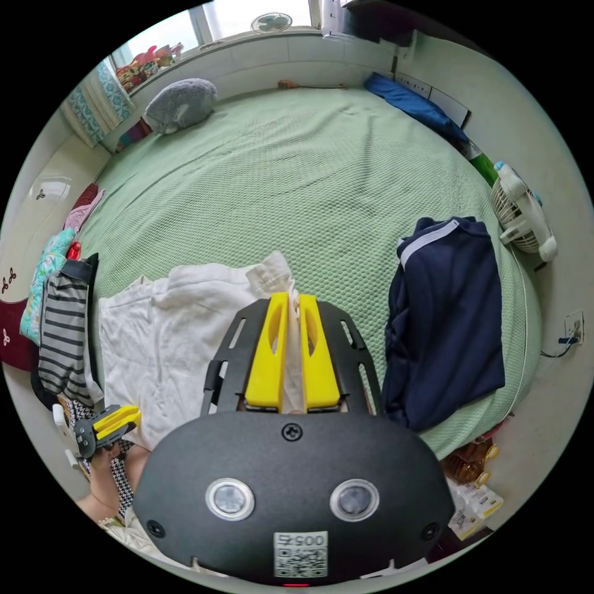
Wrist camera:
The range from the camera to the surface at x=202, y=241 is twelve inches.
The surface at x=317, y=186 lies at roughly twelve inches from the camera.
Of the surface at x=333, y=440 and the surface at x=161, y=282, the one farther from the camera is the surface at x=161, y=282.
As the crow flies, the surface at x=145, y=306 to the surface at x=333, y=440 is sixteen inches.
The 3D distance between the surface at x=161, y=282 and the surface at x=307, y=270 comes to eleven inches.
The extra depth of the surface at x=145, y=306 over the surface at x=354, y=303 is two inches.
